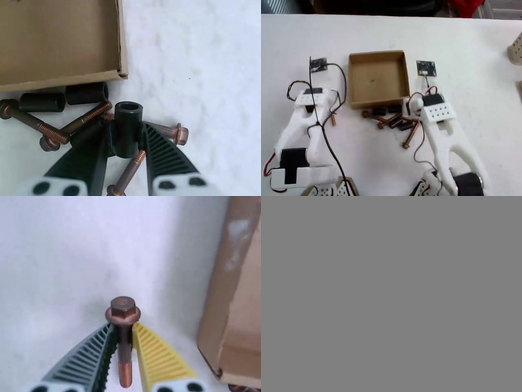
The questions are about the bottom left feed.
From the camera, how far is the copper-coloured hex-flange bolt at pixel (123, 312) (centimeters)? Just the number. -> 11
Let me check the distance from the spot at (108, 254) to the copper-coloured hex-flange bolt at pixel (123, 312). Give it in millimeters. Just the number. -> 52
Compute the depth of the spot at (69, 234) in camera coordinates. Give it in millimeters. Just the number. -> 135
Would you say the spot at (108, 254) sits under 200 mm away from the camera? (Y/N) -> Y
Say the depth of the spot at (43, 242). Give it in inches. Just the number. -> 5
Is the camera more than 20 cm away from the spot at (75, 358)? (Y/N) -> N
